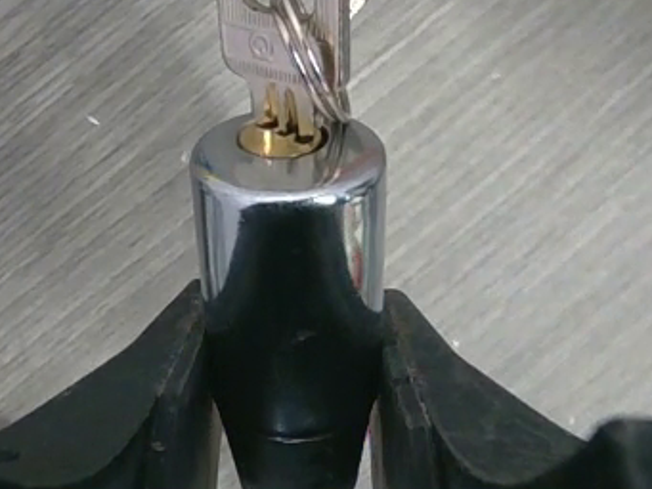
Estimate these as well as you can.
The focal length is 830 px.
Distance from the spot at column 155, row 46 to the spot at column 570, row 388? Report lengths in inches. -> 6.3 in
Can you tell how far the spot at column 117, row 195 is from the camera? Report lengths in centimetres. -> 21.3 cm
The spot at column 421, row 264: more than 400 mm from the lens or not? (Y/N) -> N
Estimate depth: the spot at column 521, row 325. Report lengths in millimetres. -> 250 mm
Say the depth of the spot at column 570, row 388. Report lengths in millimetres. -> 260 mm
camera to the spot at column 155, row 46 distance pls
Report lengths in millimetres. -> 205 mm
